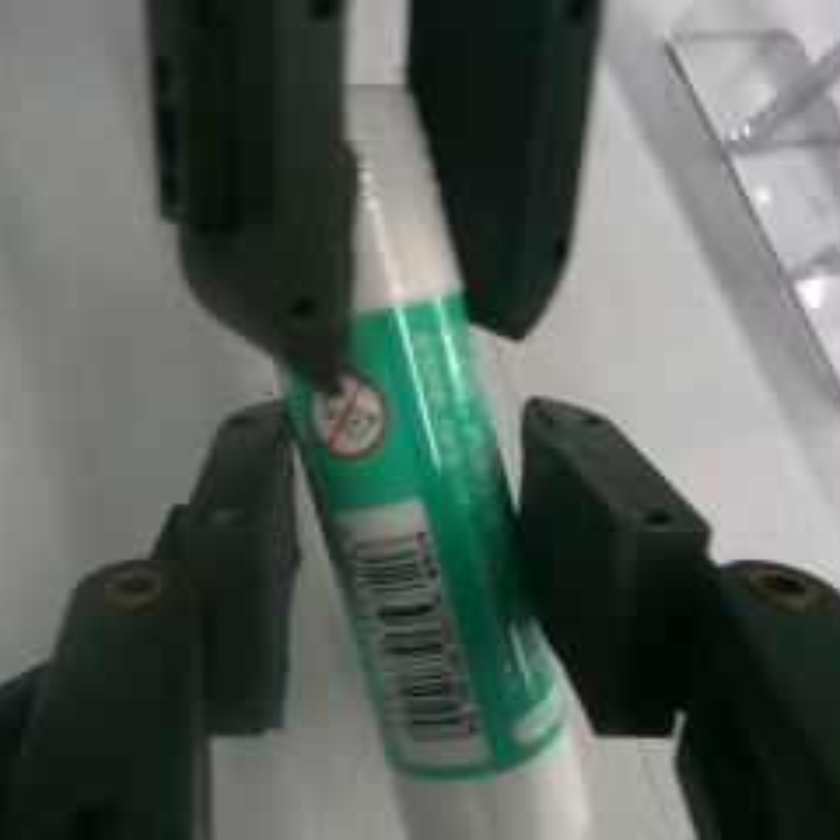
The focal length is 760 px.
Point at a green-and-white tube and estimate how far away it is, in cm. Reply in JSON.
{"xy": [397, 439], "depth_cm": 7.6}
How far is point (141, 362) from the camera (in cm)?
15.1
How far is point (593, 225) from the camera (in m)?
0.196
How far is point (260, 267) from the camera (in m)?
0.074
